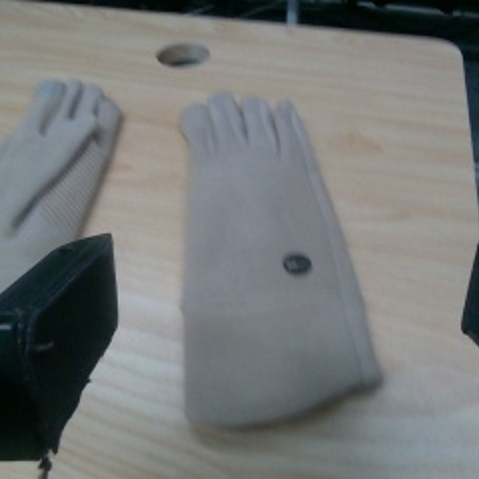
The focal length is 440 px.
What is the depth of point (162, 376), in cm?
19.8
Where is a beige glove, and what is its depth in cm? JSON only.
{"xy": [278, 338], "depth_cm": 19.7}
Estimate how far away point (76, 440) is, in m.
0.180
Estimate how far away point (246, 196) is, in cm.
25.1
